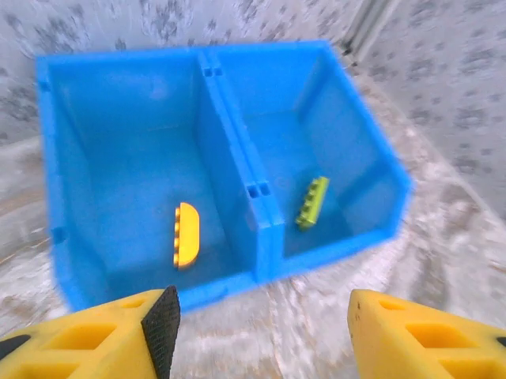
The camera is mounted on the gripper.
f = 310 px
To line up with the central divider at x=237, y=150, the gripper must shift left.
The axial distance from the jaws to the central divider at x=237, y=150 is 18.9 cm.
